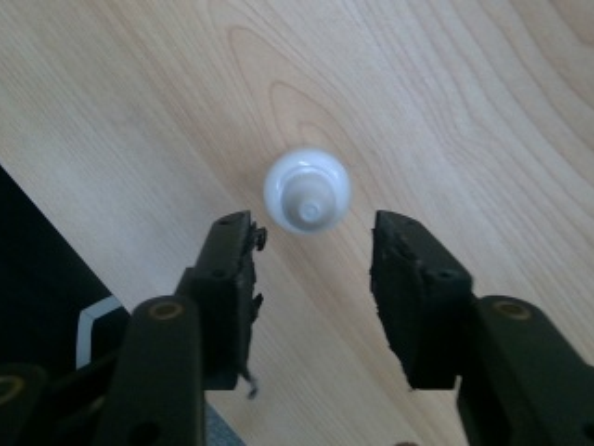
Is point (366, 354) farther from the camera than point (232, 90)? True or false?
true

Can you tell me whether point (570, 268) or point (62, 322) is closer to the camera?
point (570, 268)

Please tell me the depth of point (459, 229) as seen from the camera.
19.4 centimeters

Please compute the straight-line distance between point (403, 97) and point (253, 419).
18.0 centimeters

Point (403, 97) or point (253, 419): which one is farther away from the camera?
point (253, 419)

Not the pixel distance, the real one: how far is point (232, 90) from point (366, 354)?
14.5 centimeters

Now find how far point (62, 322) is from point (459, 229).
27.1 centimeters

